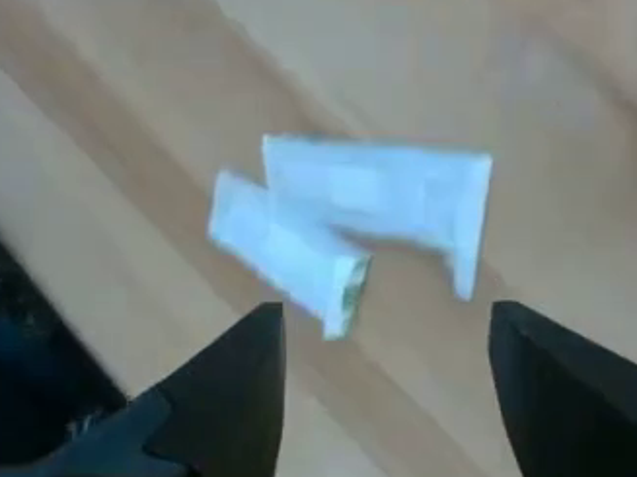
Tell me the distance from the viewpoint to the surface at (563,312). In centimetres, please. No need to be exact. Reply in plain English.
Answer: In this image, the depth of the surface at (563,312) is roughly 14 centimetres.
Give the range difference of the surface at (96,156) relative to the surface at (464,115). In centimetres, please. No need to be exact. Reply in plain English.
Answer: The depth gap between the surface at (464,115) and the farther surface at (96,156) is 7 centimetres.
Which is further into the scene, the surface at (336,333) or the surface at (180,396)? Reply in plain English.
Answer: Comparing how far the surface at (336,333) and the surface at (180,396) are from the camera, the farther is the surface at (336,333).
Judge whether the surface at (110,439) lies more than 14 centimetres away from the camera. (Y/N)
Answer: N
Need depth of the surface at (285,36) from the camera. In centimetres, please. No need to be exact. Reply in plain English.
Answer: In camera coordinates, the surface at (285,36) has a depth of 16 centimetres.
